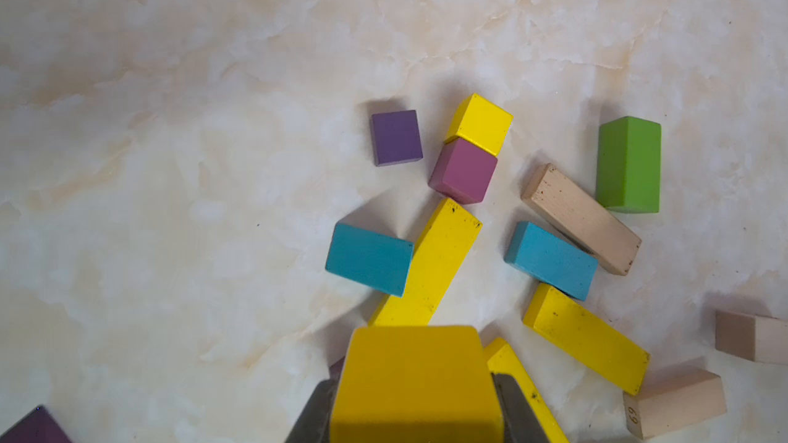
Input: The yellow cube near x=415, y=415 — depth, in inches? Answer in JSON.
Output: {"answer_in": 2.8}
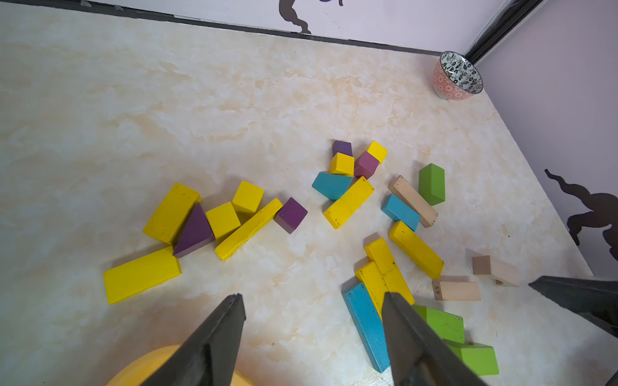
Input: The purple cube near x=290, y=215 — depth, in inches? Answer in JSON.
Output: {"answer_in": 10.8}
